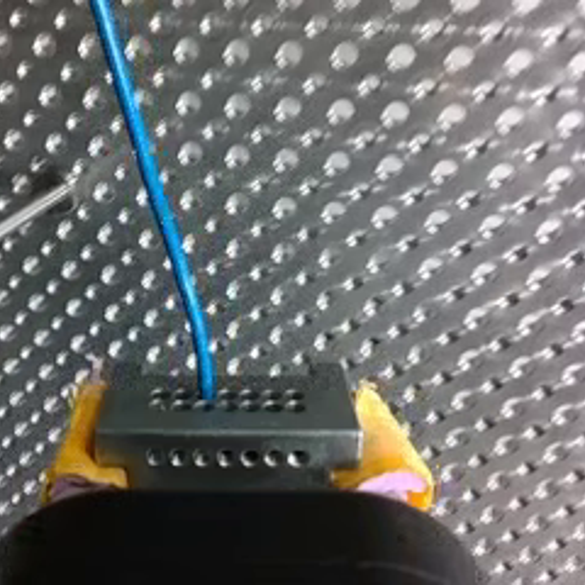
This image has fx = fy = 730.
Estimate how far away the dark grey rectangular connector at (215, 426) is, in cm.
11.0
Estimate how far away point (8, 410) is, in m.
0.395
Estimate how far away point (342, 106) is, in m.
0.276
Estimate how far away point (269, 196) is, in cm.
29.9
